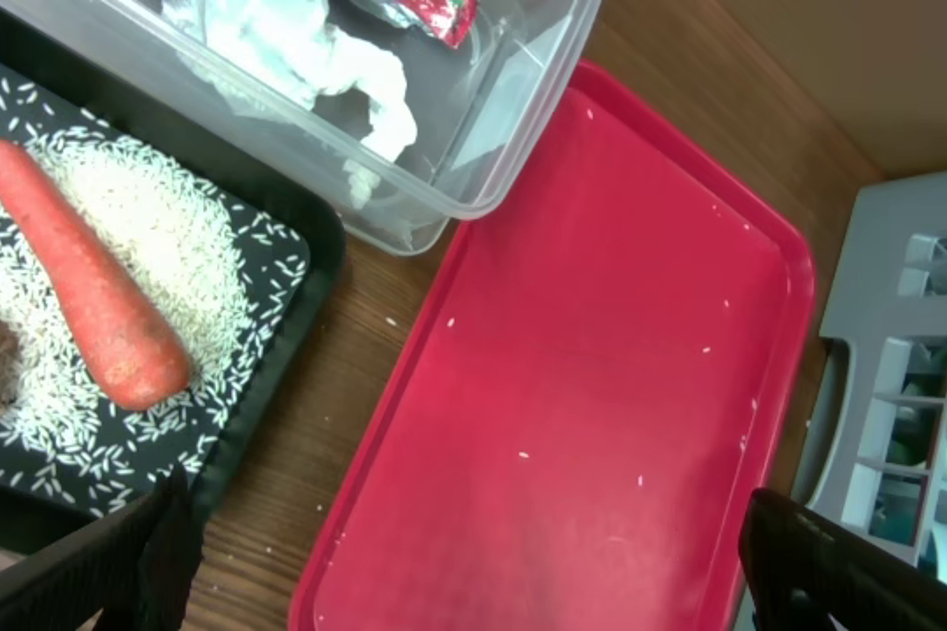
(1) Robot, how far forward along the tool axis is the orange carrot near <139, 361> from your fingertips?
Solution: About 13.6 centimetres.
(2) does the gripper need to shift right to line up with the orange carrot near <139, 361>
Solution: no
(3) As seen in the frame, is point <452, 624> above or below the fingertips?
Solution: Below.
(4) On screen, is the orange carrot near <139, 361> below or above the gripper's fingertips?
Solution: Above.
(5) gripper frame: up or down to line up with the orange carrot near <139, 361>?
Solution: Down.
